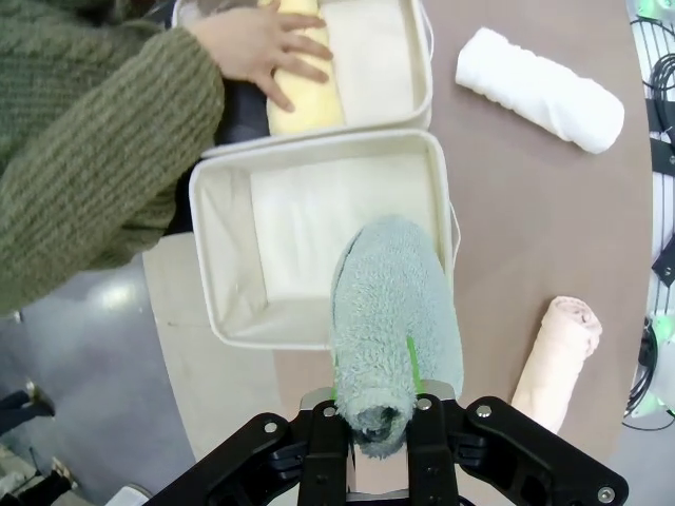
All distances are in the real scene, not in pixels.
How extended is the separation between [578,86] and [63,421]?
135.96 inches

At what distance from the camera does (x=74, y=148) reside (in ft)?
0.897

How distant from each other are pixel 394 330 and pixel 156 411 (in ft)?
7.342

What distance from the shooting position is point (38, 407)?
2.219 meters

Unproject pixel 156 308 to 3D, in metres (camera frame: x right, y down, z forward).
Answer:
(-0.888, 0.254, 1.740)

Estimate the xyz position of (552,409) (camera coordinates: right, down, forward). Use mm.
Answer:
(289, 204, 425)

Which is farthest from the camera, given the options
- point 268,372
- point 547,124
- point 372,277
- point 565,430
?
point 268,372

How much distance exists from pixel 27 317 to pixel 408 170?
115.28 inches

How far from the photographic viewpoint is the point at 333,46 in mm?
466

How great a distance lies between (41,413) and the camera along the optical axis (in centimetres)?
223.8

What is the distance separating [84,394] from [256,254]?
2.415m

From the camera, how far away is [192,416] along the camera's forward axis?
6.015 feet

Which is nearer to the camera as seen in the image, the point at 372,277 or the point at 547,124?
the point at 372,277

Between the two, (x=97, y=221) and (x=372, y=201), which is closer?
(x=97, y=221)

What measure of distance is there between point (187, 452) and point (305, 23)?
2.244m

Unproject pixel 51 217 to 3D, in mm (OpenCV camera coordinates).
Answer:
(-257, -36, 276)

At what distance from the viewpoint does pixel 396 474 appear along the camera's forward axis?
59.0 cm

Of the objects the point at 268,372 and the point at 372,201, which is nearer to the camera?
the point at 372,201

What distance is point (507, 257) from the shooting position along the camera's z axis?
48.0cm

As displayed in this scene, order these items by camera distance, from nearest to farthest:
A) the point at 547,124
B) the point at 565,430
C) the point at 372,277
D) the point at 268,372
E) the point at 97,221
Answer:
the point at 372,277, the point at 97,221, the point at 547,124, the point at 565,430, the point at 268,372

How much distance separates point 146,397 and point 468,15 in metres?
2.258

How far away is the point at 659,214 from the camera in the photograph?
52.9cm

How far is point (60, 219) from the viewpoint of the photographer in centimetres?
28.5
